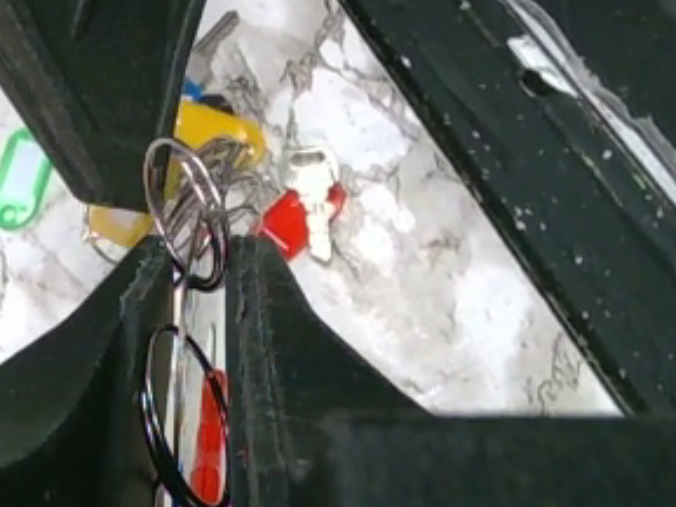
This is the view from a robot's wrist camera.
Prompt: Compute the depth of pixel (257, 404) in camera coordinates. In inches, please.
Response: The camera is 3.3 in from pixel (257, 404).

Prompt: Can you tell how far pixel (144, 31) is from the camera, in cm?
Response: It's 17.0 cm away.

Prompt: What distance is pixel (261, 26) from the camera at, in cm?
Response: Pixel (261, 26) sits about 42.5 cm away.

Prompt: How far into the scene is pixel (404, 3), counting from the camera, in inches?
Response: The depth is 17.1 in.

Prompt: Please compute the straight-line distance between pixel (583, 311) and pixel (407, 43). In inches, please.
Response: I get 5.7 in.

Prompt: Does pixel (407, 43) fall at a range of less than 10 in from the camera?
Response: No

